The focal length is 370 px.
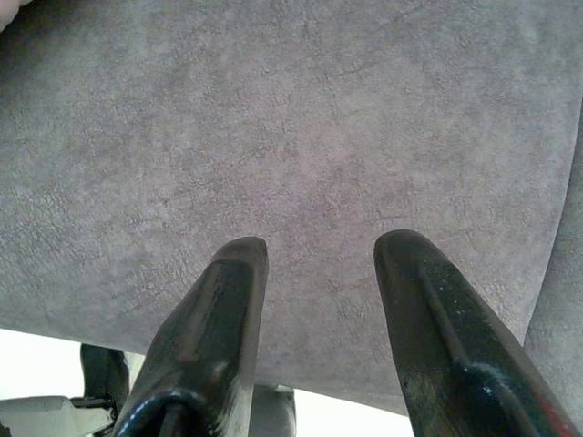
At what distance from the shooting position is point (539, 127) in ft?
0.752

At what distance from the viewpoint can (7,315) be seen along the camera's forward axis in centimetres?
25.8

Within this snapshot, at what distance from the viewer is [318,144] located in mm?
216

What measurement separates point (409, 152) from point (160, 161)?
0.484ft

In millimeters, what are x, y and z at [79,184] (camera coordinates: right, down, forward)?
(-128, -16, 223)

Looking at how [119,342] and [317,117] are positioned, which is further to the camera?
[119,342]

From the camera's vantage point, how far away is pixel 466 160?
219 millimetres

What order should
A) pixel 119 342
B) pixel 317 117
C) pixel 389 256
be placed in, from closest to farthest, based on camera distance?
pixel 389 256 < pixel 317 117 < pixel 119 342

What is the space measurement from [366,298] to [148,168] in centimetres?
15.3

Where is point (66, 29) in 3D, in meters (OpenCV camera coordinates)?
(-0.140, -0.113, 0.229)

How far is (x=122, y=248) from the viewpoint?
0.738ft

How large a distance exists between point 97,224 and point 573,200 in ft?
0.986

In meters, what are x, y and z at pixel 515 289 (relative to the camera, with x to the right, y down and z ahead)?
(0.142, 0.051, 0.231)

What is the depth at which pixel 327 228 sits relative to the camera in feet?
0.713

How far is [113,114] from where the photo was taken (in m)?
0.221

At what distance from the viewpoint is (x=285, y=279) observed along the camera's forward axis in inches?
8.77

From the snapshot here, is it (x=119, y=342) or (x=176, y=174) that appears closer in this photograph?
(x=176, y=174)

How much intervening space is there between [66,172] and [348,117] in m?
0.174

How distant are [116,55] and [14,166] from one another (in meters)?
0.094

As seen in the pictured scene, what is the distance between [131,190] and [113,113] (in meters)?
0.048

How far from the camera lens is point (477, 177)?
0.722ft

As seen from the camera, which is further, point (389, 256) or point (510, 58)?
point (510, 58)

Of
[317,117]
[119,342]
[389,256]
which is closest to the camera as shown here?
[389,256]
